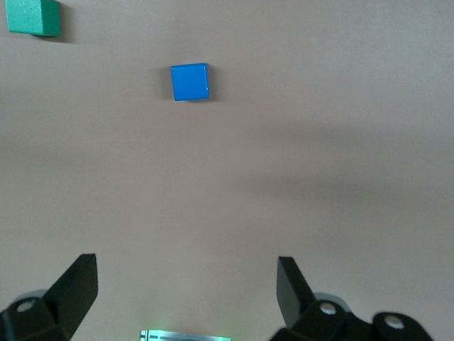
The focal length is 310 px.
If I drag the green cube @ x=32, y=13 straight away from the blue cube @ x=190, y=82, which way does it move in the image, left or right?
left
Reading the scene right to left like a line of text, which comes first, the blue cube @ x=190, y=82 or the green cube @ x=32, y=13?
the blue cube
